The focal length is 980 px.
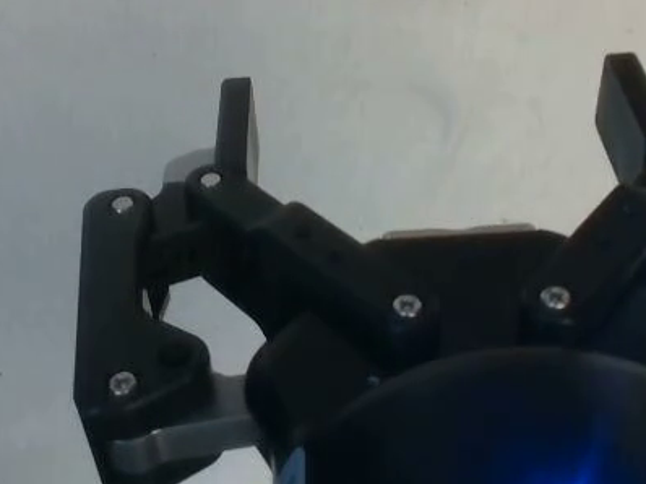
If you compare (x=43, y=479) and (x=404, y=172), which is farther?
(x=43, y=479)

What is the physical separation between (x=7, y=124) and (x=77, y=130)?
0.035m

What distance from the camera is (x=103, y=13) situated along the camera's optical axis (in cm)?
45.9

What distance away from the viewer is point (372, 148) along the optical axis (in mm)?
509

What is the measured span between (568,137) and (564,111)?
0.053 feet

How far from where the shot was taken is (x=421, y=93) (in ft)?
1.603

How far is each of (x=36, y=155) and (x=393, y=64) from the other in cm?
19.0

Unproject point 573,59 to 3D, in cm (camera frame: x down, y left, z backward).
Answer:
(-8.8, -12.1, -47.8)

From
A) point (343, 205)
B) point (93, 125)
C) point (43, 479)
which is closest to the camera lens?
point (93, 125)

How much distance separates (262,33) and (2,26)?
0.401 ft

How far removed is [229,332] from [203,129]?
0.472 ft

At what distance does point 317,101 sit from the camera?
491 millimetres

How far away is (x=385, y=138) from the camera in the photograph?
1.658 ft

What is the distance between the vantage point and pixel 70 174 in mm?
517

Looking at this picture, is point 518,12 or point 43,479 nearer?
point 518,12

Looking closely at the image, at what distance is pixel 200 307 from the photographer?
57.8cm

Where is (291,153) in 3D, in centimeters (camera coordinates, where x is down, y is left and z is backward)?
(-4.6, 1.6, -51.0)

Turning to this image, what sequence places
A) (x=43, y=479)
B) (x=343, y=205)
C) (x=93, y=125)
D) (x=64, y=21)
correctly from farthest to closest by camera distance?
(x=43, y=479) → (x=343, y=205) → (x=93, y=125) → (x=64, y=21)

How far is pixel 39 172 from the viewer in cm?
51.6

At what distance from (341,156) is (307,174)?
0.069 ft

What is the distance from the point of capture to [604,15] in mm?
464

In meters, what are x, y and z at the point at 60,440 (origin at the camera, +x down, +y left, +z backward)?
(0.130, 0.172, -0.650)

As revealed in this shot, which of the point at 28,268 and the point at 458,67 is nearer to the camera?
the point at 458,67
